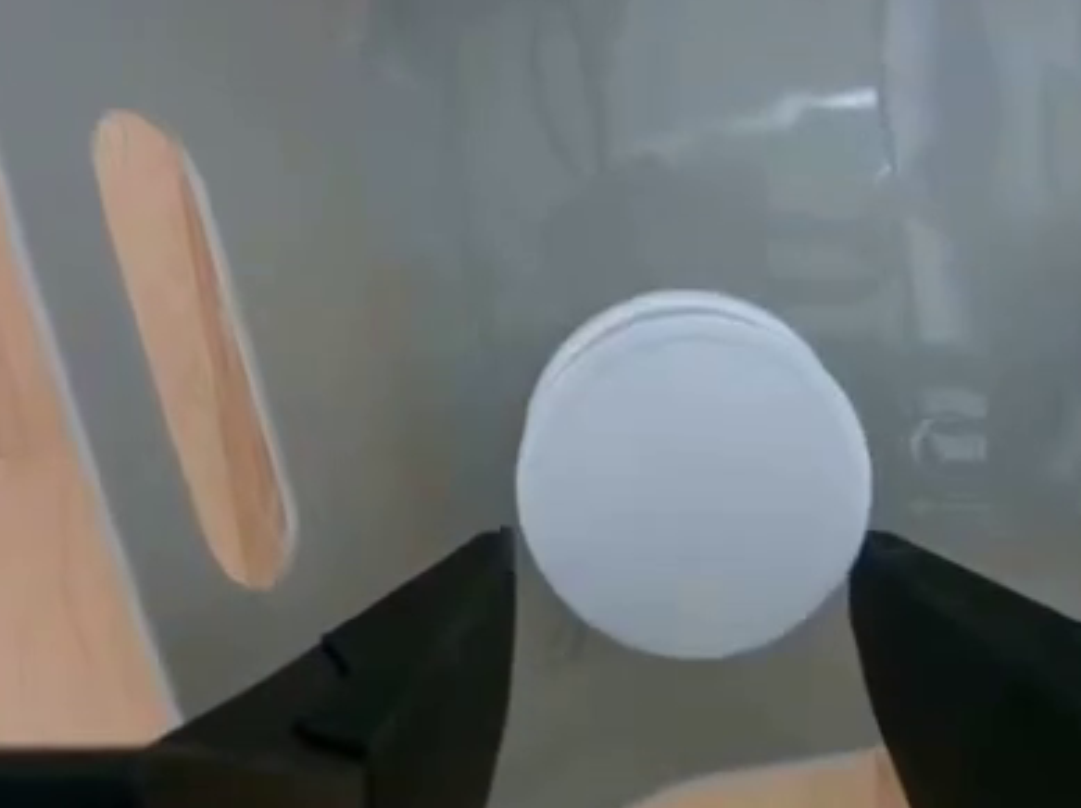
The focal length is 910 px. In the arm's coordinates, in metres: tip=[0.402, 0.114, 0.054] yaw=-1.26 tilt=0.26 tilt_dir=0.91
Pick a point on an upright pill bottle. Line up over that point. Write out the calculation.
Upright pill bottle: at (693, 476)
Spot straight below the gripper: (678, 566)
Offset right in the picture ~ 0.002 m
Offset up in the picture ~ 0.015 m
Picture right, in the arm's axes = (cos(yaw), sin(yaw)) = (cos(-1.26), sin(-1.26)) = (0.306, -0.952)
Picture up, in the arm's axes = (-sin(yaw), cos(yaw)) = (0.952, 0.306)
Move = offset right * picture right + offset up * picture up = 0.002 * (0.306, -0.952) + 0.015 * (0.952, 0.306) = (0.015, 0.003) m
Target = tip + move = (0.402, 0.114) + (0.015, 0.003) = (0.417, 0.117) m
Length of the move = sqrt(0.015**2 + 0.003**2) = 0.015 m
Lined up already (within 0.02 m)? 0.015 < 0.02, so yes
